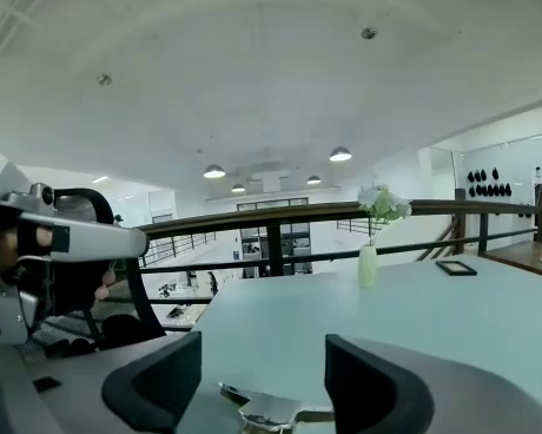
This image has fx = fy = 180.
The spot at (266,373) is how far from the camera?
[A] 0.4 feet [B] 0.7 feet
[B] 0.7 feet
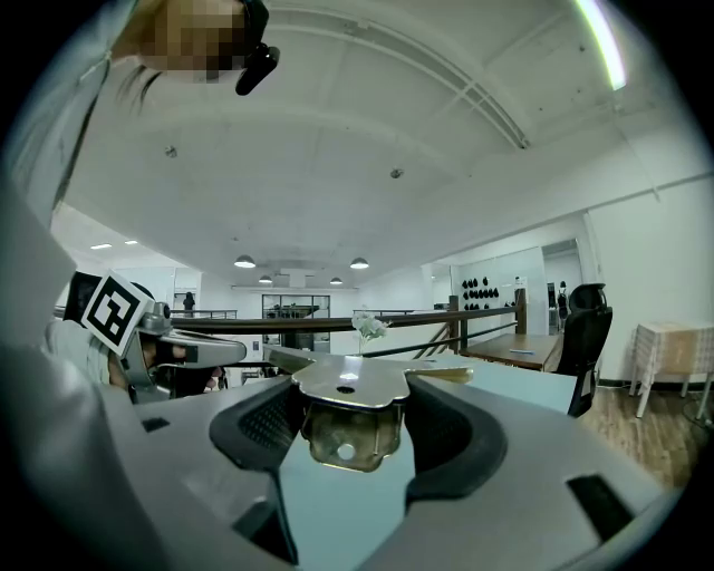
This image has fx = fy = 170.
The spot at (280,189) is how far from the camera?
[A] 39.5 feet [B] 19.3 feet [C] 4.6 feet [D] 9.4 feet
[D] 9.4 feet
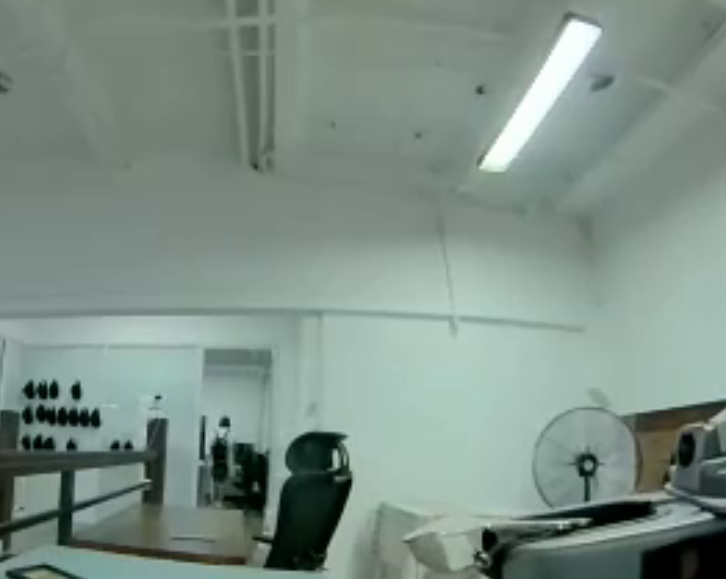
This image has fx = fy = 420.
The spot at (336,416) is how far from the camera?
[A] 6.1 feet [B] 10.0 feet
[B] 10.0 feet
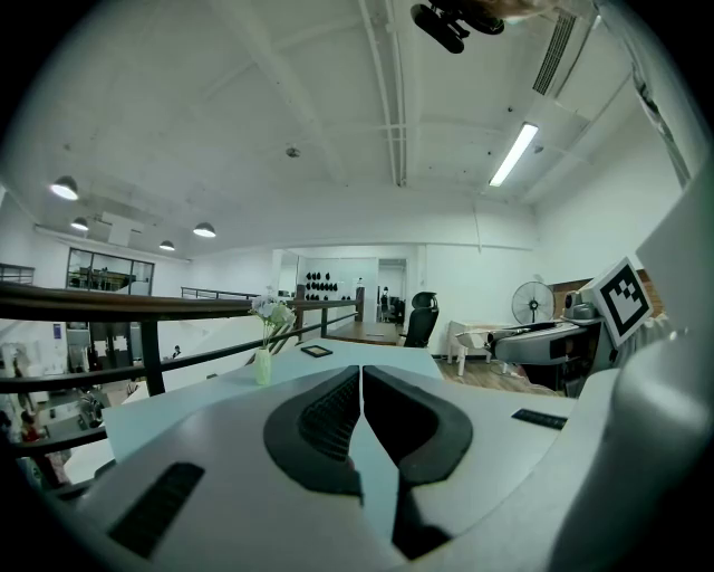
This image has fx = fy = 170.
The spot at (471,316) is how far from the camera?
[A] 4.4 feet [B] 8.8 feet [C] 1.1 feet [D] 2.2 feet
[B] 8.8 feet
